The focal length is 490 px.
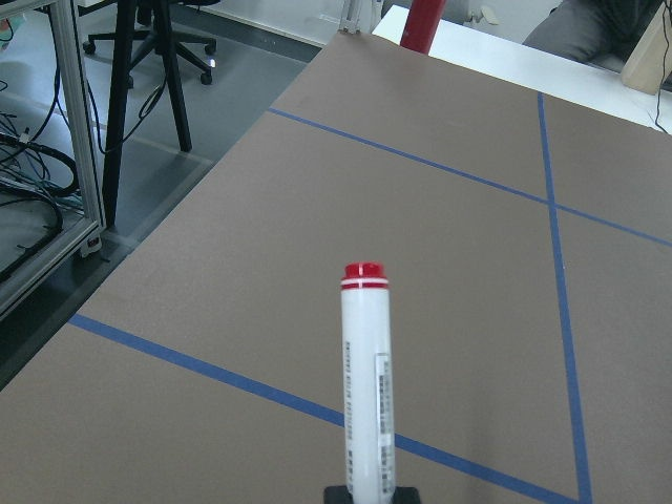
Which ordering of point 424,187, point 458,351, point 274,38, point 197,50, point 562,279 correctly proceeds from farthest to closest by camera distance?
point 274,38 > point 197,50 > point 424,187 > point 562,279 > point 458,351

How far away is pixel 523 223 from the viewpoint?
59.7 cm

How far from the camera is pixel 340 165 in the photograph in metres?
0.605

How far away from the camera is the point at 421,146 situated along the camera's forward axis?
2.234 ft

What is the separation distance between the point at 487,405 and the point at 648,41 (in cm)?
141.0

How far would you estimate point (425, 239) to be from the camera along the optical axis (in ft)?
1.755

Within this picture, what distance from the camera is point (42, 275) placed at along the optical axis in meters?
1.315

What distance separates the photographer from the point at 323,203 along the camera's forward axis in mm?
544

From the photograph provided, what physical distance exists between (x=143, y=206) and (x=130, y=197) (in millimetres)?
63

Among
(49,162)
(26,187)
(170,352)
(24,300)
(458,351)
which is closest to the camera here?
(170,352)

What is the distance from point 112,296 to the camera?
1.306 feet

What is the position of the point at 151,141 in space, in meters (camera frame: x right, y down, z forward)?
(-0.758, -0.465, 2.006)

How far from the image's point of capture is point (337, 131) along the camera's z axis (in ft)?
2.171

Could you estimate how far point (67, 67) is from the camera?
115.7 centimetres

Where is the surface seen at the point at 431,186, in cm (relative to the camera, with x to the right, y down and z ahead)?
(12.0, -8.5, 61.4)

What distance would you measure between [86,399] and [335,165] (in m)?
0.381

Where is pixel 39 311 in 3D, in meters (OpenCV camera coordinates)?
(-0.818, 0.158, 1.341)

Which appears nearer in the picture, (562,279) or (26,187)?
(562,279)

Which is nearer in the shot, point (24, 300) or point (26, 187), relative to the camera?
point (24, 300)

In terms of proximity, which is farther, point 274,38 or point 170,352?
point 274,38

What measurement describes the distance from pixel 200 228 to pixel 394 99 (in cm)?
43.0

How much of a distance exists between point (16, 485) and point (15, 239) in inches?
51.00

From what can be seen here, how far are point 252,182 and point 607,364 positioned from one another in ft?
1.322
